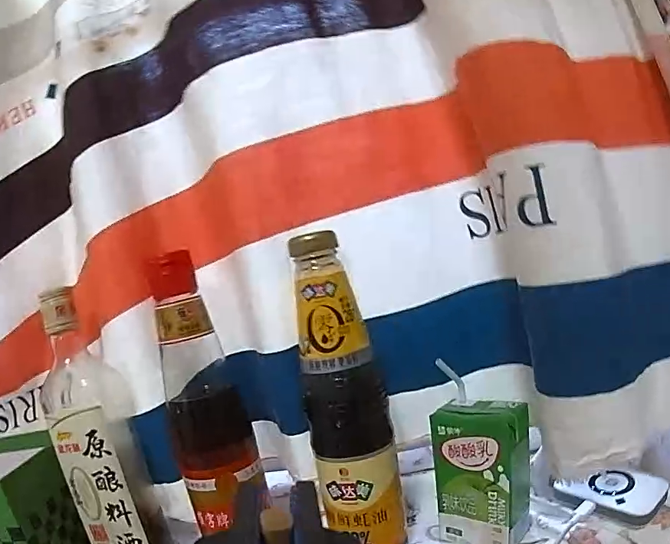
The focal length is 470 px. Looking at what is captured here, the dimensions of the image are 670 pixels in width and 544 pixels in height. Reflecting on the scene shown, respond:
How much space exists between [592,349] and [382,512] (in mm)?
176

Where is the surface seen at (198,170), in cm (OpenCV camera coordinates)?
(-10.1, -8.0, 34.3)

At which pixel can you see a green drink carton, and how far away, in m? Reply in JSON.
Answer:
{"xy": [481, 477], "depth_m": 0.295}

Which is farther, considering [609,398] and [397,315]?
[397,315]

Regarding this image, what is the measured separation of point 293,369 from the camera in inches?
12.80

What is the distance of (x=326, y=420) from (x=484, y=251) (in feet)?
0.546

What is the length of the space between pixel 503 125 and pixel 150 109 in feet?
0.855

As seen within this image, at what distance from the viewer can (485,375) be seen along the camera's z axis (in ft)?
1.108

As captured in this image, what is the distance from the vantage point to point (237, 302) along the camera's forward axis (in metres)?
0.339

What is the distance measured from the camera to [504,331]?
0.332 m

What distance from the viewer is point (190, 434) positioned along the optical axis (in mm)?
304

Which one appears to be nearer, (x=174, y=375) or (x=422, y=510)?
(x=174, y=375)

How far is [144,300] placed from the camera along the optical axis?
1.092 ft

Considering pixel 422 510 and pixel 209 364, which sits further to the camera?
pixel 422 510

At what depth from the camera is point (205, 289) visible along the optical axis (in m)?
0.350

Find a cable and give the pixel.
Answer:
[582,511]

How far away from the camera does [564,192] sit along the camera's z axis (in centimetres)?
23.5

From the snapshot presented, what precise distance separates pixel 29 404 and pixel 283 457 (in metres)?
0.283

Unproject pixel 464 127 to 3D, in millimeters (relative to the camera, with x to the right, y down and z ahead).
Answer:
(94, -107, 320)
